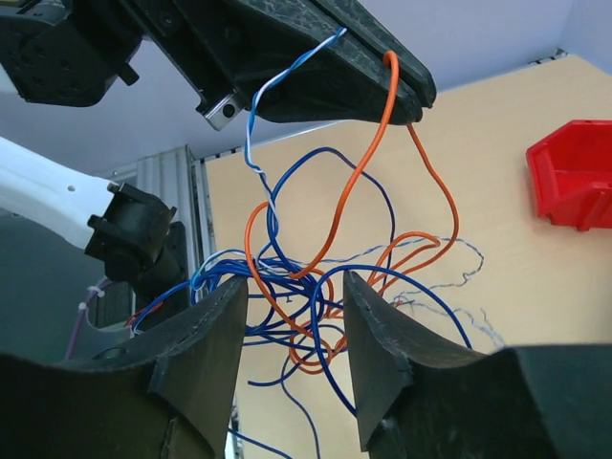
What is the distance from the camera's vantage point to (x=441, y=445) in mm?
54

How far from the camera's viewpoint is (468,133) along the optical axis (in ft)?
1.964

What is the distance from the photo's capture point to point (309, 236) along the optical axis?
0.519 metres

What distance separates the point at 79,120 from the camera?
2.011ft

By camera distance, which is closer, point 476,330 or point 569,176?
point 476,330

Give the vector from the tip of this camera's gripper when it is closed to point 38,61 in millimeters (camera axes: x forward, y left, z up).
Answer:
(81, 160, 124)

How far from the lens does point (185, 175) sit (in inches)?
25.47

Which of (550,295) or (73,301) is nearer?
(550,295)

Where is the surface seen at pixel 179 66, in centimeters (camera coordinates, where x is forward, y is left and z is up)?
(16.7, 5.7, 7.4)

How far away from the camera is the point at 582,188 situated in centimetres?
40.6

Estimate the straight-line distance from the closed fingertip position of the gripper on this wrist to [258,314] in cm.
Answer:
32.4

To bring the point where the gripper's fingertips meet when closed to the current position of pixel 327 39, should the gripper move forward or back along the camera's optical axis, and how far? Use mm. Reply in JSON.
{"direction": "back", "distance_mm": 26}

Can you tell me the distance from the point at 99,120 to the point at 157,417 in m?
0.680

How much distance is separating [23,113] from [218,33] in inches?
23.75

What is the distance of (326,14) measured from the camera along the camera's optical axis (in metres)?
0.126

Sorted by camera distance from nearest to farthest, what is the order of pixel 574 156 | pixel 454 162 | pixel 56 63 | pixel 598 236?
pixel 56 63 < pixel 598 236 < pixel 574 156 < pixel 454 162

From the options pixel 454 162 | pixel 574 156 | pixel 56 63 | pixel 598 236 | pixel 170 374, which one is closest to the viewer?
pixel 170 374

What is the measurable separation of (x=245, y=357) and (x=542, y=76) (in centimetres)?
68.2

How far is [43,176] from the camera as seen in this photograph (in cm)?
36.2

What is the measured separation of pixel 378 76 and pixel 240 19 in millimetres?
60

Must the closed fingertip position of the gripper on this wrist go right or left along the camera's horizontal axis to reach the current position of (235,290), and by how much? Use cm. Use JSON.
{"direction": "left", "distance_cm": 1.9}

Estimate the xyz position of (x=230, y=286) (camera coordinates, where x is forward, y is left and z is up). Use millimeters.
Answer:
(126, 26, -18)

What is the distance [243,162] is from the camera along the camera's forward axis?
2.117 ft

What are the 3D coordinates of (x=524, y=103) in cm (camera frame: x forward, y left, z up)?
(62.2, -36.0, 21.4)

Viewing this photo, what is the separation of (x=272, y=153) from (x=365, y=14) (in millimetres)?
532

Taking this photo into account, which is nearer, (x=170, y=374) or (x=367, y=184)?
(x=170, y=374)

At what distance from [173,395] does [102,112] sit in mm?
666
